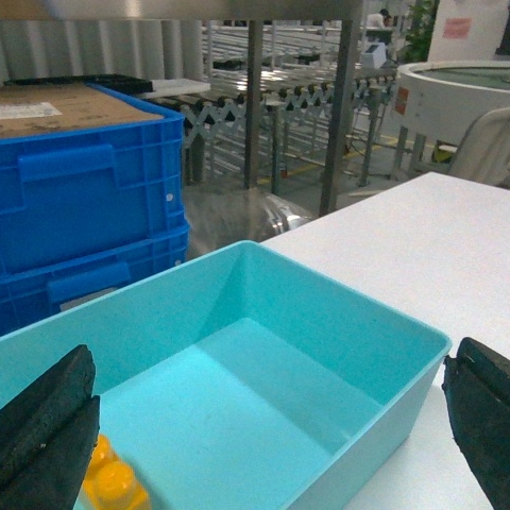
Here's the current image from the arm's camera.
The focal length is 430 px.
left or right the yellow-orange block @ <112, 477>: left
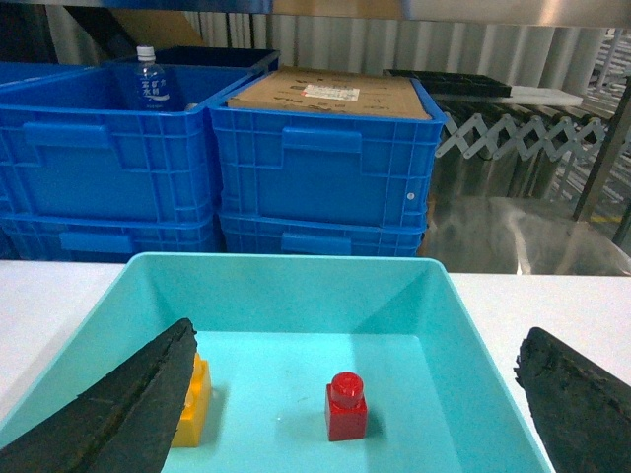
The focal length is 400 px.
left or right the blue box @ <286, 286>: left
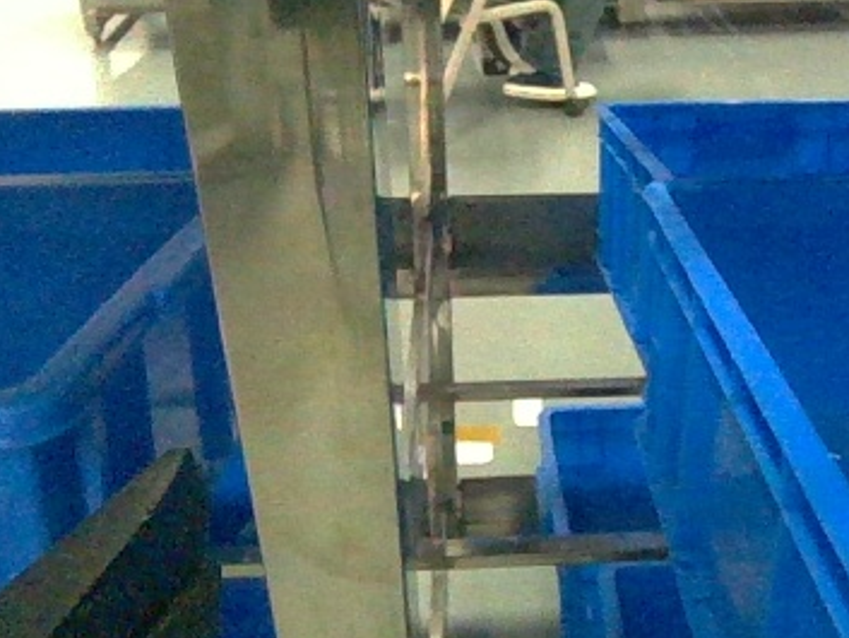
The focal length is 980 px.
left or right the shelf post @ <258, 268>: left
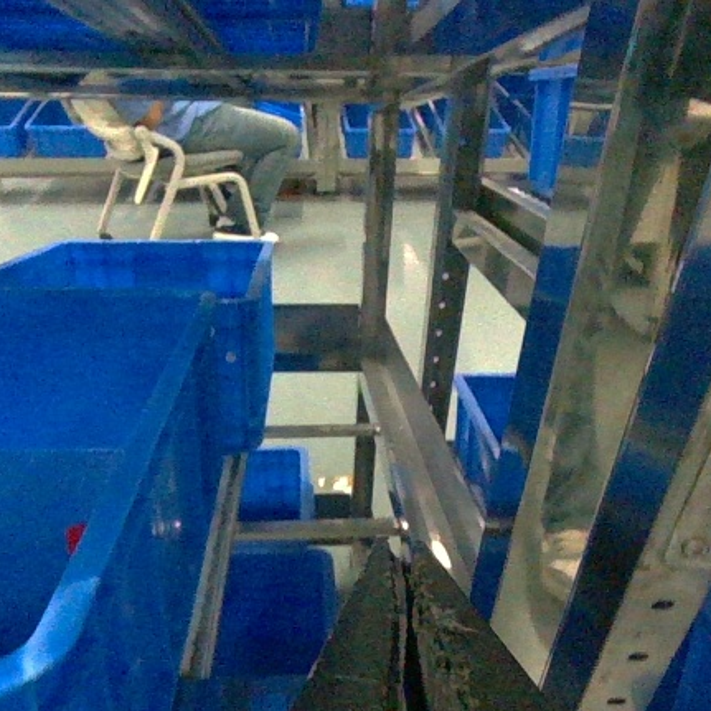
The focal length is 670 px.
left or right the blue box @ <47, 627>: left
